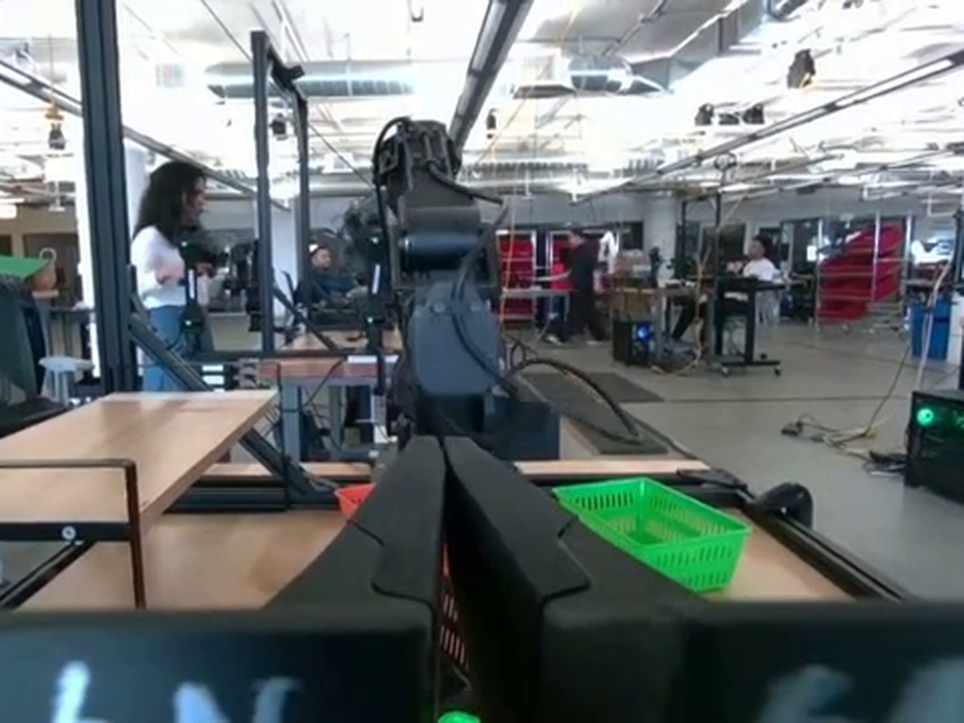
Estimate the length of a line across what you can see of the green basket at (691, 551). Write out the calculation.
Actual size ≈ 16.4 cm
Edge pixels: (572, 486), (735, 564)
Size in the image = √((735 − 572)² + (564 − 486)²) = 181 px
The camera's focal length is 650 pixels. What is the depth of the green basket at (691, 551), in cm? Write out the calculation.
Depth = focal length × actual size ÷ size in the image = 650 × 16.4 ÷ 181 = 58.9 cm
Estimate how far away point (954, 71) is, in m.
4.628
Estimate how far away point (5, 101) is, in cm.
446.8
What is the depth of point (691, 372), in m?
6.129
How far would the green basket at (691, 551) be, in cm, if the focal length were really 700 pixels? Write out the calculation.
Depth = focal length × actual size ÷ size in the image = 700 × 16.4 ÷ 181 = 63.4 cm
